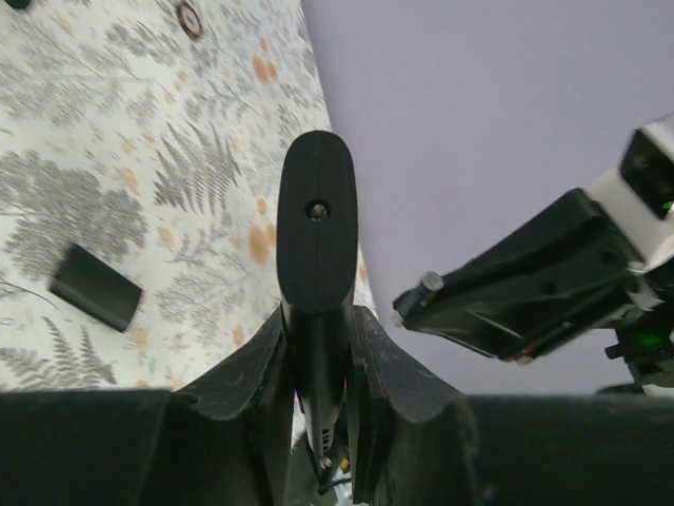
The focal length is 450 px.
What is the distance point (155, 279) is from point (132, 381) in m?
0.085

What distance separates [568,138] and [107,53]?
2.283 ft

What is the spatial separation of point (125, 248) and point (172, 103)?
6.59 inches

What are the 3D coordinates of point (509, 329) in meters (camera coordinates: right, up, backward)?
(0.103, -0.046, -0.270)

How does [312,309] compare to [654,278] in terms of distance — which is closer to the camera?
[312,309]

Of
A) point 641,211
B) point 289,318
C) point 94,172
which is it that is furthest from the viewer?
point 94,172

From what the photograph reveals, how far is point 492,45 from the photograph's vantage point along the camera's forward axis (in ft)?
2.549

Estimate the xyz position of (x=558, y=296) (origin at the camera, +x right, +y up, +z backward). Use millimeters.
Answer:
(119, -23, -242)

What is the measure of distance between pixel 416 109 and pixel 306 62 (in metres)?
0.215

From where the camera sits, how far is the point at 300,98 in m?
0.750

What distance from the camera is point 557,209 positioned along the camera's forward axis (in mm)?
261

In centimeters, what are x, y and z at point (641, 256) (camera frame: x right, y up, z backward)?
(16.4, -0.2, -24.3)

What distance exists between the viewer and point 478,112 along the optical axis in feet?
2.628

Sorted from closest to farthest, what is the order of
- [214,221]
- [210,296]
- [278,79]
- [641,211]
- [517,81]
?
[641,211] < [210,296] < [214,221] < [278,79] < [517,81]

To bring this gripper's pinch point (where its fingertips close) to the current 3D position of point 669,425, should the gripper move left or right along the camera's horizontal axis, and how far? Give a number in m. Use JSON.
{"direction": "right", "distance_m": 0.027}

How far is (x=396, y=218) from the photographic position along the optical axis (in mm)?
881

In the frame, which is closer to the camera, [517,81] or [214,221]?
[214,221]

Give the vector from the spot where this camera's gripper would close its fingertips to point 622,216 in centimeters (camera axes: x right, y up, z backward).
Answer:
(16.5, 4.1, -10.6)

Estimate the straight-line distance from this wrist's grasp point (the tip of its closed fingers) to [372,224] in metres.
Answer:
0.758

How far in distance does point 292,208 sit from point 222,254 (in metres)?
0.404

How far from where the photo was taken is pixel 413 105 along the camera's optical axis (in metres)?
0.838

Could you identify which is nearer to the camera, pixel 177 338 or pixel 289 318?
pixel 289 318

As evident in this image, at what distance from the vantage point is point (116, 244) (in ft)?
1.138

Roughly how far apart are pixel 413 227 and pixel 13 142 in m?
0.686

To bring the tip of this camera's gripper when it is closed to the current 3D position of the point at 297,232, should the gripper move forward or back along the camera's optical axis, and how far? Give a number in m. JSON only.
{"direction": "back", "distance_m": 0.067}

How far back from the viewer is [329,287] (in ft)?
0.262

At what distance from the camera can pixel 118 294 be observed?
33.0 centimetres
